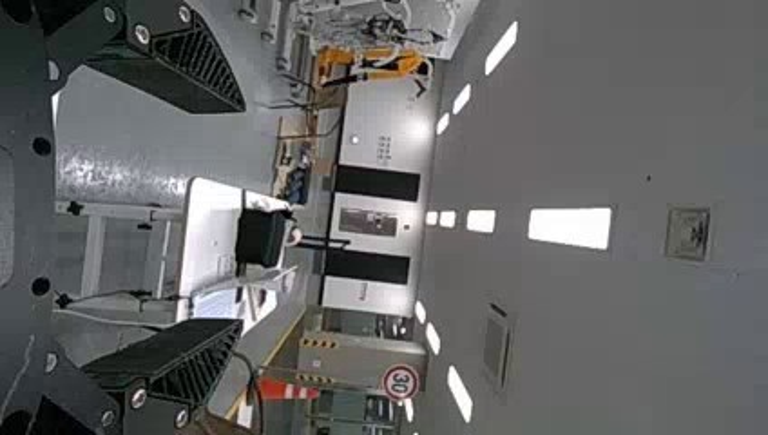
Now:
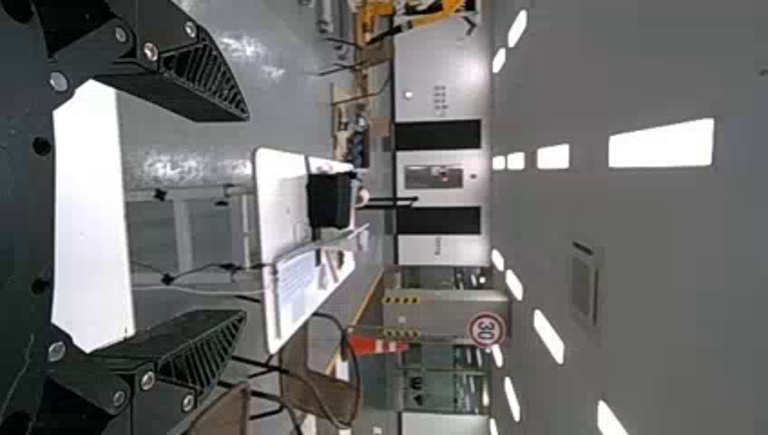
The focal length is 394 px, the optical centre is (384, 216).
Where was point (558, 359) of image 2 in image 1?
[466, 418]
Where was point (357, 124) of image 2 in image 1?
[300, 160]
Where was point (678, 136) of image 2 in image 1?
[585, 220]
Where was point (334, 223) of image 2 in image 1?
[261, 261]
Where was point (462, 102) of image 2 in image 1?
[405, 155]
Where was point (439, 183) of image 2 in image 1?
[373, 230]
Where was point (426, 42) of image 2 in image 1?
[378, 95]
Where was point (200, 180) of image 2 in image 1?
[122, 195]
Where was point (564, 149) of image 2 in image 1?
[491, 215]
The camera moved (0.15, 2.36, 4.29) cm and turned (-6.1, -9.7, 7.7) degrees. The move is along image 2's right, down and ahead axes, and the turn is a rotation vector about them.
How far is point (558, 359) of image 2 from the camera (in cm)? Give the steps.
Same point in image 1: (466, 418)
Lens distortion: small
Without the rotation = (466, 418) rotated by (6.1, 9.7, -7.7) degrees = (557, 360)
Shift in x = 557 − 558 = -1 px, too small to triangulate
Depth by eye ≈ 490.5 cm
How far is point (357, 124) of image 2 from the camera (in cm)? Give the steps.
Same point in image 1: (300, 160)
Lens distortion: small
Without the rotation = (300, 160) rotated by (6.1, 9.7, -7.7) degrees = (357, 126)
Shift in y = 126 − 124 = 2 px, too small to triangulate
Depth by eye ≈ 548.0 cm
